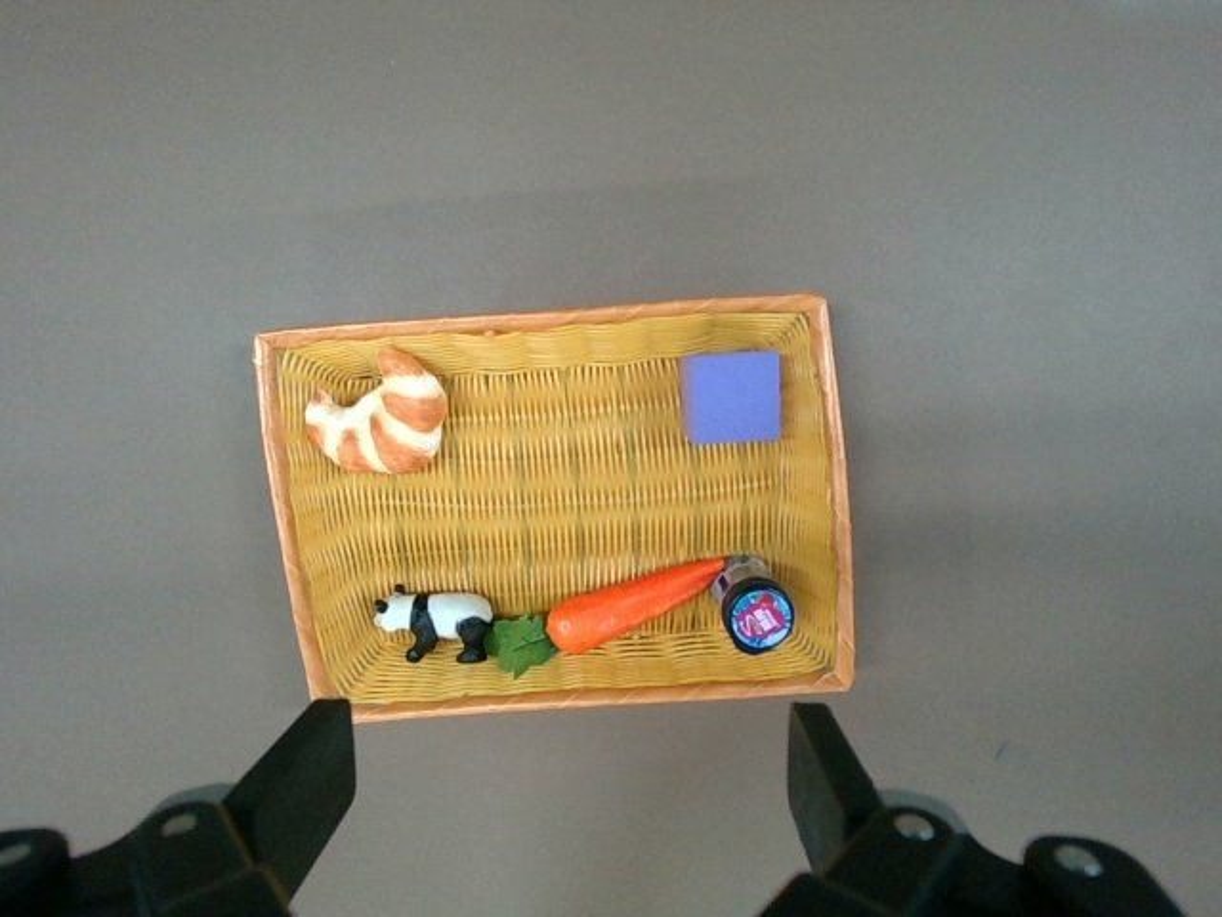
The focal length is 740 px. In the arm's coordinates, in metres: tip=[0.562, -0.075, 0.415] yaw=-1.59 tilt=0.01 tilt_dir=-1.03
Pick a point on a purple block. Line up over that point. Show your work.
Purple block: at (732, 390)
Spot straight below the gripper: (601, 502)
Error right in the image ≈ 0.092 m
Error up in the image ≈ 0.084 m
Image right, in the arm's axes = (cos(yaw), sin(yaw)) = (cos(-1.59), sin(-1.59)) = (-0.019, -1.000)
Image up, in the arm's axes = (-sin(yaw), cos(yaw)) = (1.000, -0.019)
Move = error right · image right + error up · image up = 0.092 · (-0.019, -1.000) + 0.084 · (1.000, -0.019) = (0.082, -0.094) m
New position = tip + move = (0.562, -0.075) + (0.082, -0.094) = (0.644, -0.169) m
Length of the move = √(0.082² + (-0.094)²) = 0.125 m
Already lined up (within 0.02 m)? 0.125 ≥ 0.02, so no
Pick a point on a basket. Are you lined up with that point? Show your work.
Basket: at (566, 486)
Spot straight below the gripper: (601, 502)
Error right in the image ≈ -0.026 m
Error up in the image ≈ 0.013 m
Image right, in the arm's axes = (cos(yaw), sin(yaw)) = (cos(-1.59), sin(-1.59)) = (-0.019, -1.000)
Image up, in the arm's axes = (-sin(yaw), cos(yaw)) = (1.000, -0.019)
Move = error right · image right + error up · image up = -0.026 · (-0.019, -1.000) + 0.013 · (1.000, -0.019) = (0.013, 0.026) m
New position = tip + move = (0.562, -0.075) + (0.013, 0.026) = (0.575, -0.049) m
Length of the move = √(0.013² + 0.026²) = 0.029 m
Lined up (within 0.02 m)? 0.029 ≥ 0.02, so no
